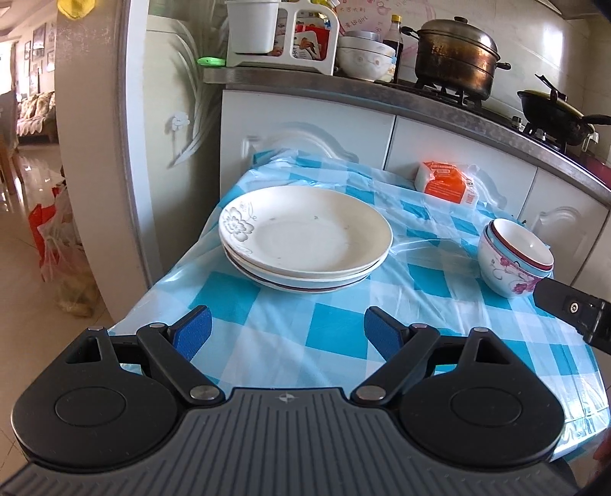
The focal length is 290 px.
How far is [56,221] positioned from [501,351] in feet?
3.709

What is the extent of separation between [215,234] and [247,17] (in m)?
0.408

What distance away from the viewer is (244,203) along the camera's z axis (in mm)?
305

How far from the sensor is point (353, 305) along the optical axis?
0.827 ft

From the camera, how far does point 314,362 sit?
19.7 cm

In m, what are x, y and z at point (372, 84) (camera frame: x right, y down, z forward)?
(0.147, -0.288, 0.447)

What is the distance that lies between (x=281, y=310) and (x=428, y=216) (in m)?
0.319

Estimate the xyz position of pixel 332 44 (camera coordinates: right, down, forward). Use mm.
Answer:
(74, -364, 424)

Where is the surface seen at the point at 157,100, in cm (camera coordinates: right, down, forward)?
(-25.9, -26.7, 44.3)

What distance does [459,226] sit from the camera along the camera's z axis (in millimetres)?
418

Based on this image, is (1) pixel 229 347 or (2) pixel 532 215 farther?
(2) pixel 532 215

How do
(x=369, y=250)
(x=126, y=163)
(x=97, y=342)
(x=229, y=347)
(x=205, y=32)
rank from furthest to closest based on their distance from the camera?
1. (x=205, y=32)
2. (x=126, y=163)
3. (x=369, y=250)
4. (x=229, y=347)
5. (x=97, y=342)

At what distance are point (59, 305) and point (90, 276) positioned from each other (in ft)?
0.554

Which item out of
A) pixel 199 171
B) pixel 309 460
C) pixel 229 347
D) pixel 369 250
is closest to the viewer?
pixel 309 460

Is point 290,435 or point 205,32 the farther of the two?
point 205,32

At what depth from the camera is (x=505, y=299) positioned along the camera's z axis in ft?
0.894

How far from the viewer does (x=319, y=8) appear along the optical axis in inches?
15.33

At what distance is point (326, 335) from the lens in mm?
221

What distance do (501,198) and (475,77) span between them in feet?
1.014

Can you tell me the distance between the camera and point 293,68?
0.476 meters

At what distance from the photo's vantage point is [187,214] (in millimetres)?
678

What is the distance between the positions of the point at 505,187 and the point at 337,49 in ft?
1.582

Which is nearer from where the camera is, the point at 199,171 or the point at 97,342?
the point at 97,342
